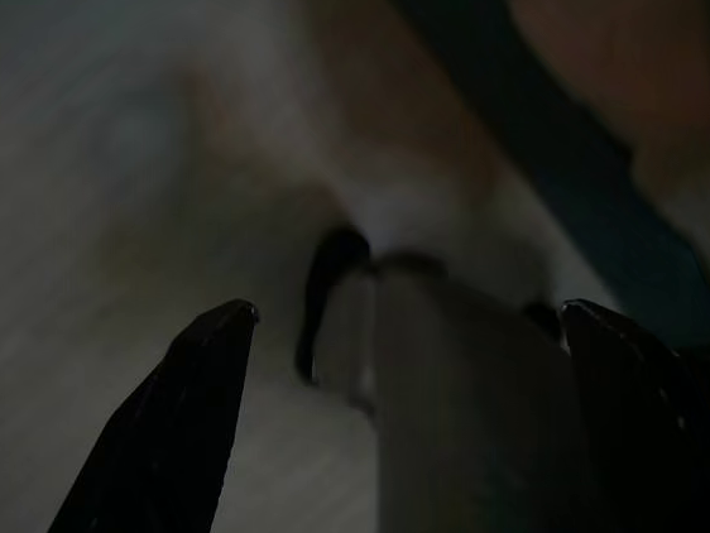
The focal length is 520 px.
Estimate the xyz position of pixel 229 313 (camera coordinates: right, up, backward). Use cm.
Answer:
(-2.5, -0.9, -10.3)

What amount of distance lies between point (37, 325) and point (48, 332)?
14mm

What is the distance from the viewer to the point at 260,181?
553 mm

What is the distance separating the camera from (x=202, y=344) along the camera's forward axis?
86 millimetres

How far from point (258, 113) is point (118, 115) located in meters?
0.143

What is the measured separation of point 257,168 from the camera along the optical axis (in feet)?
1.808

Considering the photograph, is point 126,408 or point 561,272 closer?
point 126,408

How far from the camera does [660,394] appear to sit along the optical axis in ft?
0.241

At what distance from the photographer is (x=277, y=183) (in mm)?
554

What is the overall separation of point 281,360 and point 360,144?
24.7 centimetres

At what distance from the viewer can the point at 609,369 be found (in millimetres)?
89

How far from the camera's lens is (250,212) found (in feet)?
1.823

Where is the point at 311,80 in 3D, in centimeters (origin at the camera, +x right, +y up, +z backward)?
(-4.5, 19.6, -54.1)

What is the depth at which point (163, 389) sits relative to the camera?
7.8 cm

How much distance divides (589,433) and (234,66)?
1.736 feet

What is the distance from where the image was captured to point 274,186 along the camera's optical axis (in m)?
0.554

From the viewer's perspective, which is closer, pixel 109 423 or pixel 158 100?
pixel 109 423

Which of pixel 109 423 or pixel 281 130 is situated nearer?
pixel 109 423

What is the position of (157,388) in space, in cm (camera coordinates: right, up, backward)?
(-3.0, -1.8, -7.8)
